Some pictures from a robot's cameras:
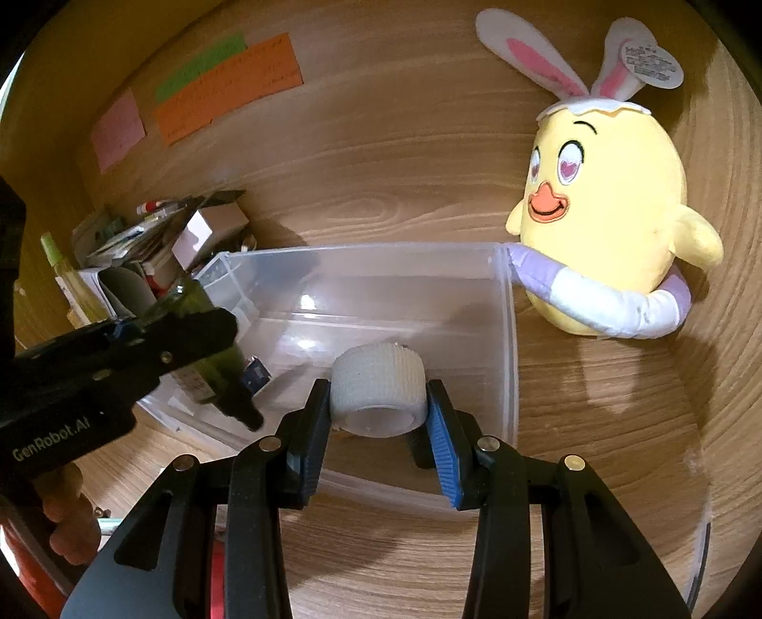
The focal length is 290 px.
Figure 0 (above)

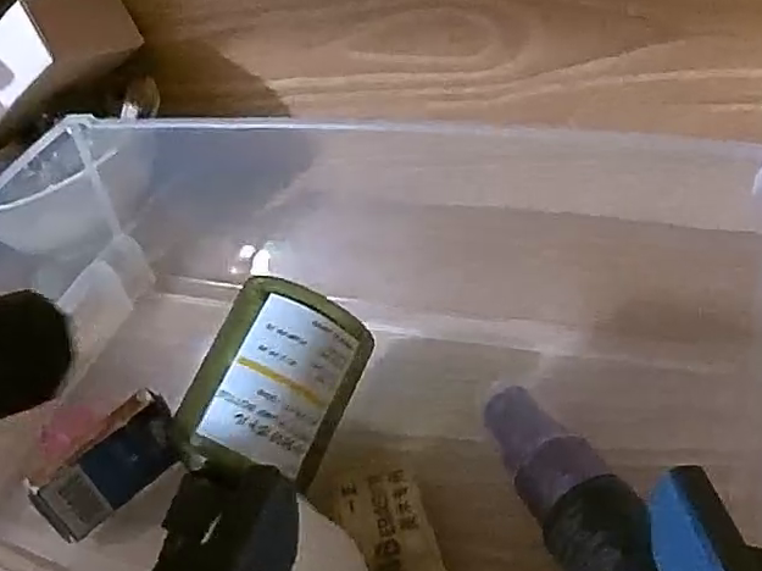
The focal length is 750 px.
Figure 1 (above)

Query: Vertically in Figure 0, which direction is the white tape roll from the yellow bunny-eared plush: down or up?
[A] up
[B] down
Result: B
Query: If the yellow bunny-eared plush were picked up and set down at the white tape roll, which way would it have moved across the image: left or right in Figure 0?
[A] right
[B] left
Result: B
